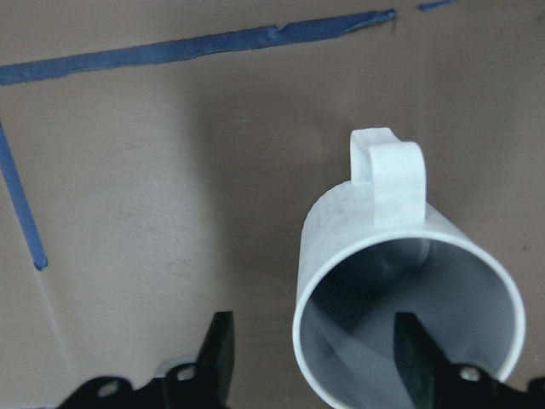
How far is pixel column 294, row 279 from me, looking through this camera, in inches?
The camera is 9.3 inches from pixel column 294, row 279.

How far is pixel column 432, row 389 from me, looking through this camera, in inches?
The camera is 4.6 inches from pixel column 432, row 389.

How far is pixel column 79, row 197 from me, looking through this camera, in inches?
The camera is 9.0 inches from pixel column 79, row 197.

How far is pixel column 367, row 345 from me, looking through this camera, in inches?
The camera is 7.2 inches from pixel column 367, row 345.

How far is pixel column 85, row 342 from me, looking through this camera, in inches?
The camera is 10.3 inches from pixel column 85, row 342.

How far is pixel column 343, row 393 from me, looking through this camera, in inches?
The camera is 6.0 inches from pixel column 343, row 393.

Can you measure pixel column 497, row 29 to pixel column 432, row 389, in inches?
~6.5 inches

